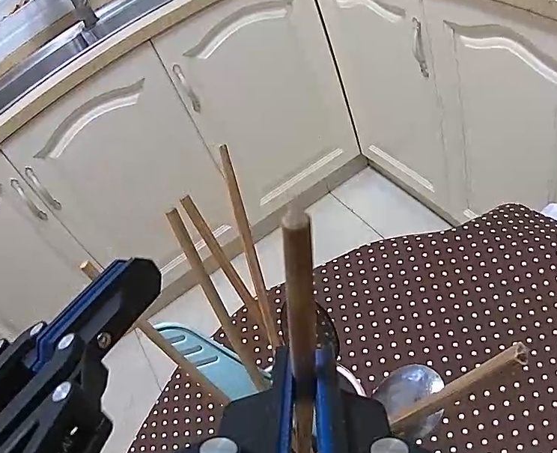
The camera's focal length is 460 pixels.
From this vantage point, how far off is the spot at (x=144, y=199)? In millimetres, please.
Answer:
1197
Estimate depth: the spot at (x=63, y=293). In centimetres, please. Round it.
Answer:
120
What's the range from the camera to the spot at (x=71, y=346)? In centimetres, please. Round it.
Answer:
13
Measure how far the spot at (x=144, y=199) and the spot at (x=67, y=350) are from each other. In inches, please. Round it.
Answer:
44
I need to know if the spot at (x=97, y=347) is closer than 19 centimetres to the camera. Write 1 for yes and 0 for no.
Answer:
1
